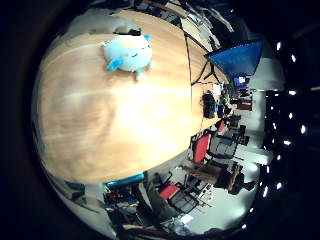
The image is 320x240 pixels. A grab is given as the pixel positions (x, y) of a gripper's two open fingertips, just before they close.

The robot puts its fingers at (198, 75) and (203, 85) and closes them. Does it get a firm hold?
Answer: Yes

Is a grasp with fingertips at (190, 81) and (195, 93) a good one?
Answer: No

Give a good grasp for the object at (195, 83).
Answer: [[198, 75], [202, 85]]

